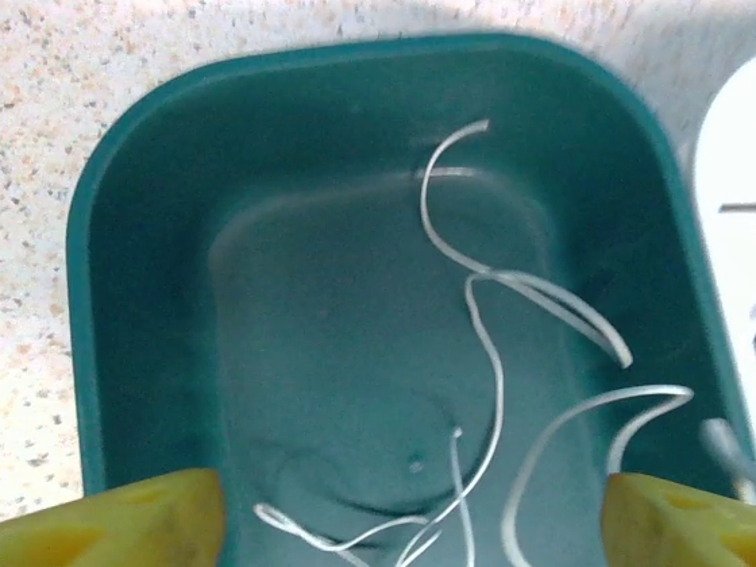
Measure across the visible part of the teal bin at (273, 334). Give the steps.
Physical span ≈ 16.4 cm
Edges: (74, 368), (717, 314)
Span in pixels = √((717 − 74)² + (368 − 314)²) = 645 px
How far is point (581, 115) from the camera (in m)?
0.160
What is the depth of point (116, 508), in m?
0.074
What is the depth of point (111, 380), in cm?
12.9
